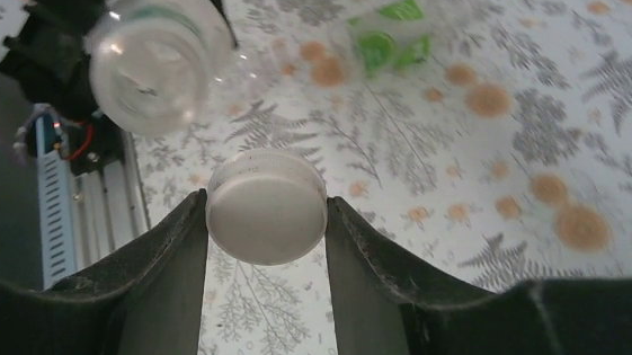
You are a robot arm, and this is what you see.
How far should the jaws open to grab the white cap at (266, 209)? No need to be exact. Tell me briefly. About 36 millimetres.
Can you see whether the white cap at (266, 209) or the green-labelled bottle at (390, 37) is farther from the camera? Tell me briefly. The more distant is the green-labelled bottle.
